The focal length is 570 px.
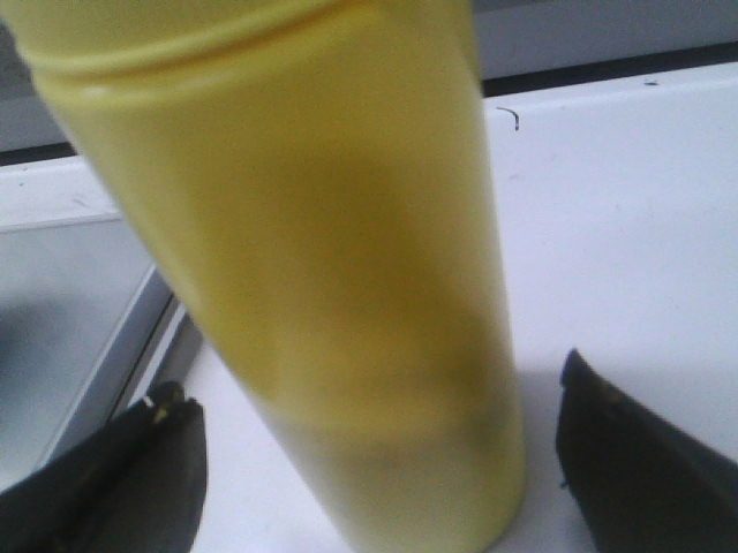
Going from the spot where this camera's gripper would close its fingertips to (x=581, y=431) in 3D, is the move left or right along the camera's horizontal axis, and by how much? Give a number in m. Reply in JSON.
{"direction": "right", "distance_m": 0.036}

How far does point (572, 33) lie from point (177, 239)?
0.28 m

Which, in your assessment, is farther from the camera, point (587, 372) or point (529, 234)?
point (529, 234)

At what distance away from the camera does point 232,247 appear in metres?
0.07

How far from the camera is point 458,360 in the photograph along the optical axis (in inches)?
4.11

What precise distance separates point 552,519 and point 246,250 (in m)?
0.13

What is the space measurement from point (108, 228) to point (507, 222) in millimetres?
182

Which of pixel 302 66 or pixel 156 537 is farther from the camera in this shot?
pixel 156 537

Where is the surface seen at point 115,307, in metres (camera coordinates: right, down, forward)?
(-0.095, 0.017, 0.218)

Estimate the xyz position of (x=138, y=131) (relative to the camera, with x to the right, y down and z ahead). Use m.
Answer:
(-0.026, -0.015, 0.065)

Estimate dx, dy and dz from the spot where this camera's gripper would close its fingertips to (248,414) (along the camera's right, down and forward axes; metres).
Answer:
(-0.046, 0.024, 0.094)

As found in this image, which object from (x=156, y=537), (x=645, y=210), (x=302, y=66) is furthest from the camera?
(x=645, y=210)

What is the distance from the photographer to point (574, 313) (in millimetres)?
209

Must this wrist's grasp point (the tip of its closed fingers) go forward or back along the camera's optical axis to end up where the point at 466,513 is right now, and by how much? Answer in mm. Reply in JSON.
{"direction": "forward", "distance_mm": 21}

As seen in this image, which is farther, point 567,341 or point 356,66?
point 567,341

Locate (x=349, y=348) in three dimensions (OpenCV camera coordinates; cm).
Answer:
(-0.2, 1.3, 9.0)

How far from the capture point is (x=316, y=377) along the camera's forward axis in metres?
0.09

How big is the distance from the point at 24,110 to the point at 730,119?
16.66 inches

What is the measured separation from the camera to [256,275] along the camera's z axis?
78mm

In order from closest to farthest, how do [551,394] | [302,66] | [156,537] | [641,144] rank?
[302,66] → [156,537] → [551,394] → [641,144]

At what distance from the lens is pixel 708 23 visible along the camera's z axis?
0.29m

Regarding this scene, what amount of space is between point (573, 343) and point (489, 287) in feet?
0.35

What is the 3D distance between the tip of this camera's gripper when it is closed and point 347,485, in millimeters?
18

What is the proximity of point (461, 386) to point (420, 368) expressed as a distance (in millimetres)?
15

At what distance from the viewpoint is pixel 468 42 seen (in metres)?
0.10

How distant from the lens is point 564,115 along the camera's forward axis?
31.1 cm

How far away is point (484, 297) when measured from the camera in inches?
4.16
